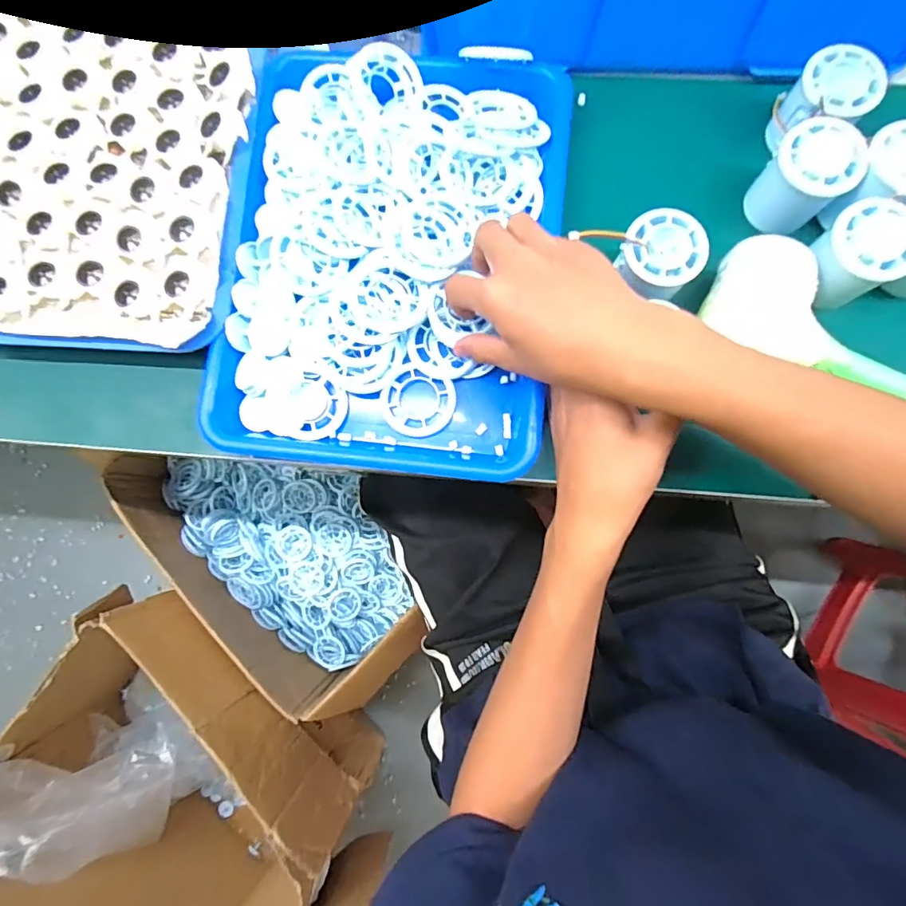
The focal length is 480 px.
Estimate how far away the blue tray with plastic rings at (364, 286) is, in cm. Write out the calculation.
Opposite edges: (390, 43), (347, 469)
Real span ≈ 33.5 cm
Apparent span = √((390 − 347)² + (469 − 43)²) = 428 px
Distance from the camera = focal length × real span / apparent span = 480 × 33.5 / 428 = 37.6 cm
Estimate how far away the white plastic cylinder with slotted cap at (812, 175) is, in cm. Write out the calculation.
Opposite edges: (744, 216), (859, 131)
Real span ≈ 10.7 cm
Apparent span = √((859 − 744)² + (216 − 131)²) = 143 px
Distance from the camera = focal length × real span / apparent span = 480 × 10.7 / 143 = 35.9 cm
